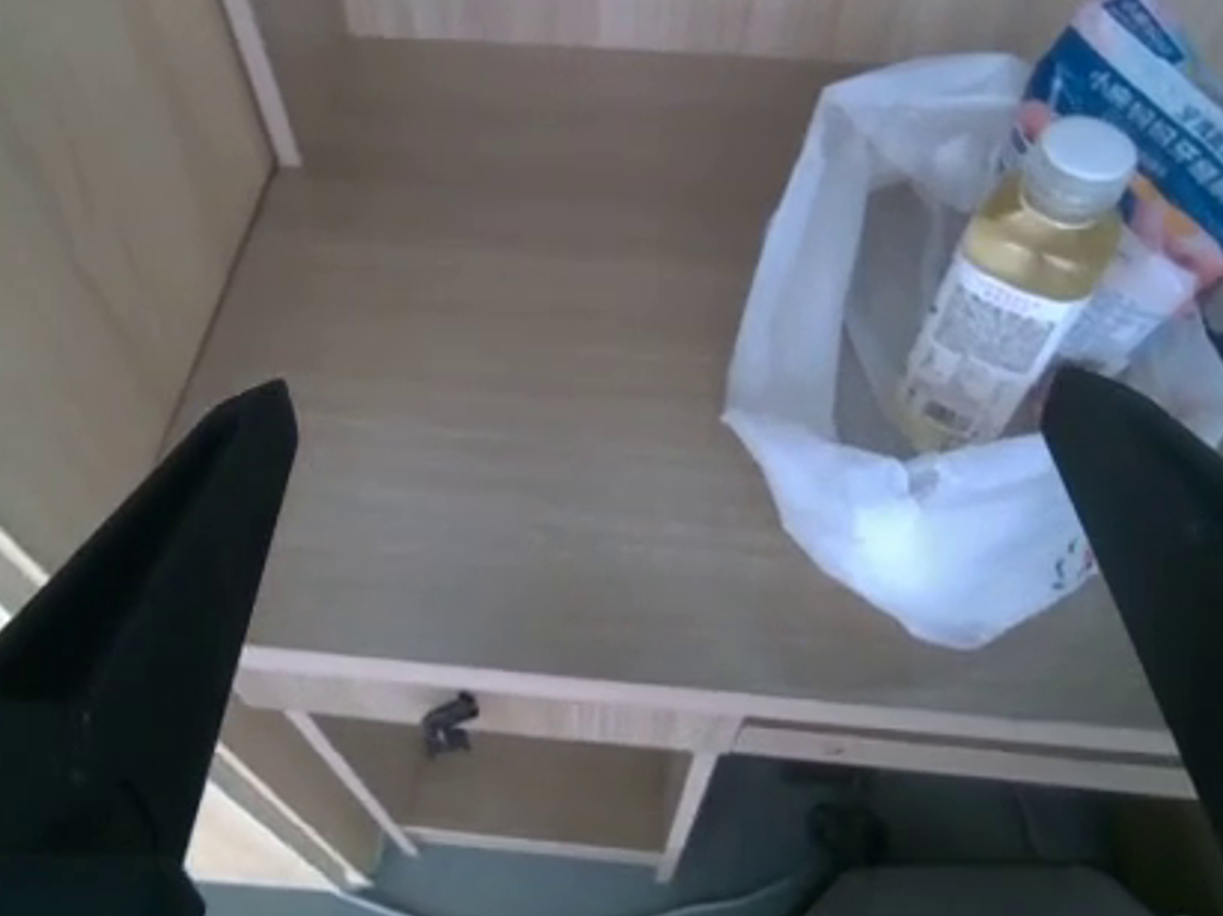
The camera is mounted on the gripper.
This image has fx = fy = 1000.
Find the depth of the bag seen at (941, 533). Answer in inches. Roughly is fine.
15 in
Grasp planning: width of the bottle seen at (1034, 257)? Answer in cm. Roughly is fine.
6 cm
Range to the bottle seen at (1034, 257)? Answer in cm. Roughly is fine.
42 cm
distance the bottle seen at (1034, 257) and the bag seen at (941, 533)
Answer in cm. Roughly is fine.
13 cm
